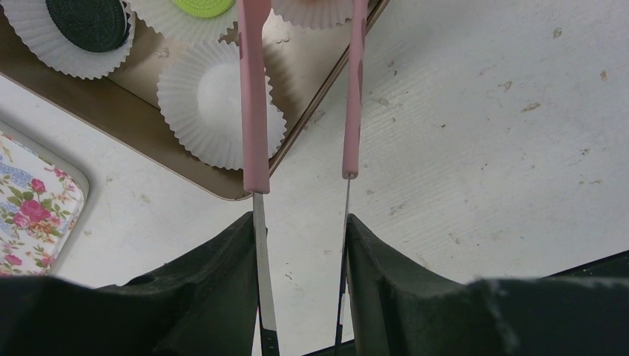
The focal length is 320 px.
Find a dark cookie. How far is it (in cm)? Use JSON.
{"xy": [90, 21], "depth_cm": 19.3}
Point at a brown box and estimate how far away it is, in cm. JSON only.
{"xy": [112, 101], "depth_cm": 20.5}
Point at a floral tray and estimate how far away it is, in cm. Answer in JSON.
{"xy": [42, 199], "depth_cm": 27.7}
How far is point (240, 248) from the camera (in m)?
0.102
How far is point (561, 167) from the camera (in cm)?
22.8
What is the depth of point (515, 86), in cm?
20.4
